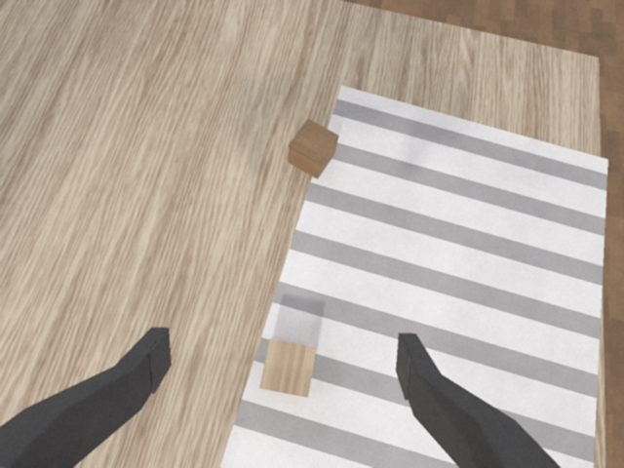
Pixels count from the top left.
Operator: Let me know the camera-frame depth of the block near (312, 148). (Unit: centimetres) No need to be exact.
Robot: The block near (312, 148) sits about 29 cm away.
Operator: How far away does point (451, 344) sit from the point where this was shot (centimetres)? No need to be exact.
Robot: Looks like 28 cm.
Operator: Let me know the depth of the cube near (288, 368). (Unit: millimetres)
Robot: 240 mm from the camera.
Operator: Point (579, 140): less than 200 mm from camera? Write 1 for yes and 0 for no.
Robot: 0
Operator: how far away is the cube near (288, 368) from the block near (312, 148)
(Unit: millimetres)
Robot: ~144 mm
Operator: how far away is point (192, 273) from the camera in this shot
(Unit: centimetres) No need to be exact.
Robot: It's roughly 28 cm from the lens.
